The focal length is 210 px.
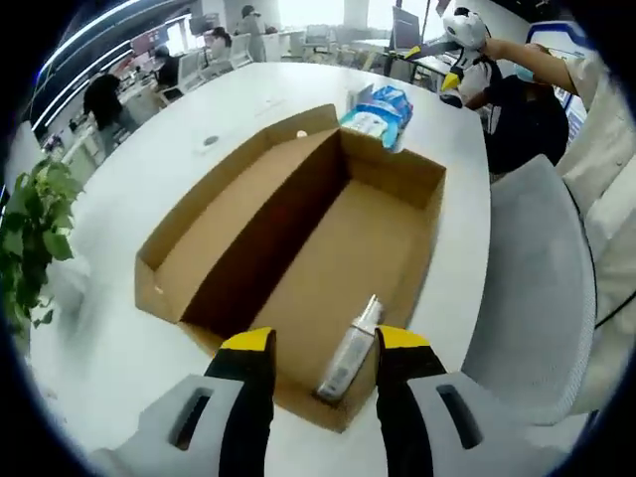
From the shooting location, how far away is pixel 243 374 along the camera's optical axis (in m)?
0.06

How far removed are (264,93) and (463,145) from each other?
59.6 centimetres

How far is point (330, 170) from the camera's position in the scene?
28.1 cm

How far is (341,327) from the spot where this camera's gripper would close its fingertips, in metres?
0.10

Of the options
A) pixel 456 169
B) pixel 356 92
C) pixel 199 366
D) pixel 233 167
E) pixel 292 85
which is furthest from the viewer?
pixel 292 85

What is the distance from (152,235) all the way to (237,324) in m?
0.17

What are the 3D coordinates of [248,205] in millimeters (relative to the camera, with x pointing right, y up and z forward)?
(-79, 32, 205)

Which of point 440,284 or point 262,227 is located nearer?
point 262,227

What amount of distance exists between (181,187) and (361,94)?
440mm

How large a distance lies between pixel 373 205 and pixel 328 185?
0.07 metres

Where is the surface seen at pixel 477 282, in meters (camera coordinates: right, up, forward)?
(0.218, -0.066, 0.238)

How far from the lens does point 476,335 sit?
220mm

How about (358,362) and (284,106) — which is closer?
(358,362)

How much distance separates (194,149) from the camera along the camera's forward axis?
385mm

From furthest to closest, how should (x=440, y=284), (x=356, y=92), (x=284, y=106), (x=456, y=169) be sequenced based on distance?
(x=284, y=106), (x=356, y=92), (x=456, y=169), (x=440, y=284)

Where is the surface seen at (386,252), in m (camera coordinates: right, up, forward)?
(0.077, -0.021, 0.260)

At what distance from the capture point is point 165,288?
0.17 metres

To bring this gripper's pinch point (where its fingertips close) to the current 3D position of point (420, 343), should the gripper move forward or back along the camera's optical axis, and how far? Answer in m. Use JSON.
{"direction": "back", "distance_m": 0.039}

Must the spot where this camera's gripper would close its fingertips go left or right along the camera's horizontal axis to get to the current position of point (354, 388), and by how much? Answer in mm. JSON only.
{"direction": "right", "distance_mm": 27}

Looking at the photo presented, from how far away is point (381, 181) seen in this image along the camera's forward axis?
11.63 inches

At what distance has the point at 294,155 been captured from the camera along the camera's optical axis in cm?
24.8

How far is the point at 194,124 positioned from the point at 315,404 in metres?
0.67

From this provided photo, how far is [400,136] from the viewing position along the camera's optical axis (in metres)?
0.40

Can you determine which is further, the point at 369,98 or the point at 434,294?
the point at 369,98

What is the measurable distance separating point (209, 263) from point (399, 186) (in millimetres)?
260

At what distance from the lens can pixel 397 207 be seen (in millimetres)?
298

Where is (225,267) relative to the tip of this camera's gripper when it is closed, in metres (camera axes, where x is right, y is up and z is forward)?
(-0.086, 0.023, 0.044)
